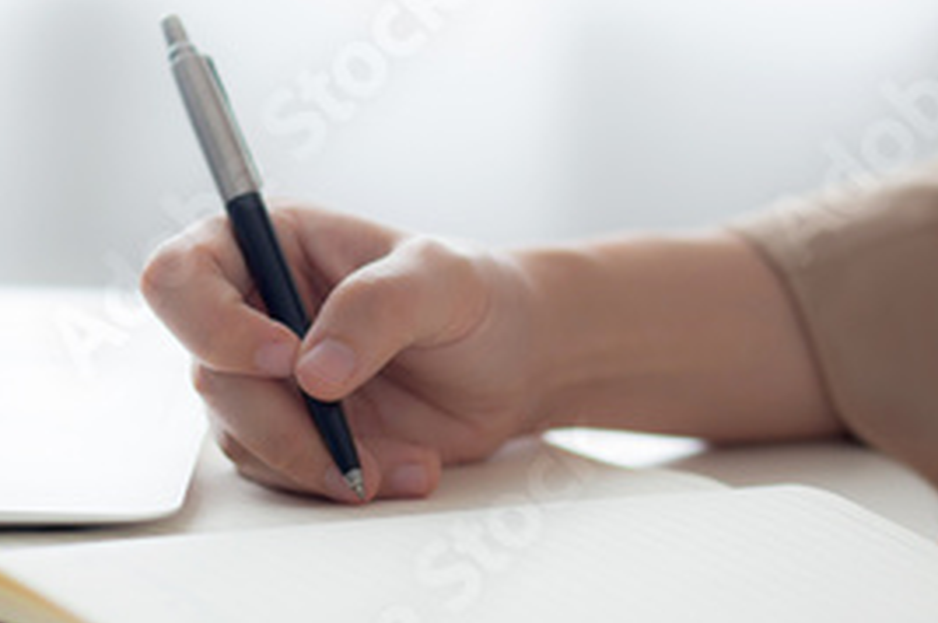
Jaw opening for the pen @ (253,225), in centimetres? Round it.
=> About 1 centimetre across.
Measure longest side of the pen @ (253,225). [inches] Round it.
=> 5 inches or so.
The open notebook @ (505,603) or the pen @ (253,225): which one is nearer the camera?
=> The open notebook.
